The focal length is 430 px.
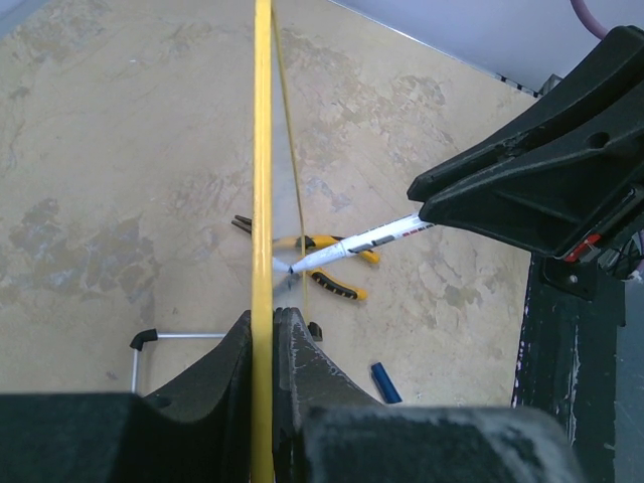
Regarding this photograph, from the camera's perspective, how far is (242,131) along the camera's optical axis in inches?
20.61

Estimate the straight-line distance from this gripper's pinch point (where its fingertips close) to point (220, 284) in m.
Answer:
0.294

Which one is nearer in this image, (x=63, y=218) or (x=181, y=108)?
(x=63, y=218)

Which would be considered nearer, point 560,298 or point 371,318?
point 371,318

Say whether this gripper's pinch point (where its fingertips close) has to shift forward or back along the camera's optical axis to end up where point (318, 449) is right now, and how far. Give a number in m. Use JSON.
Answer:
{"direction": "back", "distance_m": 0.115}

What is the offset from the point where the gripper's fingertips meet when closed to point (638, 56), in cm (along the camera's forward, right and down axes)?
(4.9, 15.4, -10.6)

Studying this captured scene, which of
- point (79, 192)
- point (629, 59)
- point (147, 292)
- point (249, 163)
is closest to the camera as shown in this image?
point (629, 59)

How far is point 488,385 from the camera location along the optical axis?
453mm

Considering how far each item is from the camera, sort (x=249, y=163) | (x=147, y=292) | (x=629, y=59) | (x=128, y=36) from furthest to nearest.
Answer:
(x=128, y=36) → (x=249, y=163) → (x=147, y=292) → (x=629, y=59)

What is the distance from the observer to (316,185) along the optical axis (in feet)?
1.685

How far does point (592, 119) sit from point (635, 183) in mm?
37

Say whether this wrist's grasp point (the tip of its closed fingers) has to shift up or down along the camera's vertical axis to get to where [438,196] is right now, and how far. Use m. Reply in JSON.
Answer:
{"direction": "up", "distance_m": 0.047}

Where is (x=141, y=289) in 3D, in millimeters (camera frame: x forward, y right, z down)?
(405, -174, 46)

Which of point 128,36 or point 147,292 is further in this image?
point 128,36

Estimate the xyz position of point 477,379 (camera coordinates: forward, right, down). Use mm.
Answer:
(453, 160, 143)

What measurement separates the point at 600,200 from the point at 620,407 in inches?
14.94

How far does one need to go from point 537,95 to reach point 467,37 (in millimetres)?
154

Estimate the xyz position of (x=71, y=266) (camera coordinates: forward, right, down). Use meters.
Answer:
(0.396, -0.239, 0.024)

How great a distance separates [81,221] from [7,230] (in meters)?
0.066

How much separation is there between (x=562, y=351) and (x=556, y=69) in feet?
1.554

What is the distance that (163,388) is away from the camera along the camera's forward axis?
0.255 feet

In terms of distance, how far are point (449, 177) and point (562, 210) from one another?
5.6cm

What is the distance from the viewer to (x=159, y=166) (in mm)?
471

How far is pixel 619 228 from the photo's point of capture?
21.6cm

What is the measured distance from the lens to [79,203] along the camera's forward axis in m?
0.427

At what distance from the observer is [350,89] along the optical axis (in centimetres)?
60.4

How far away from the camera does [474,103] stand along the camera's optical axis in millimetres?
656
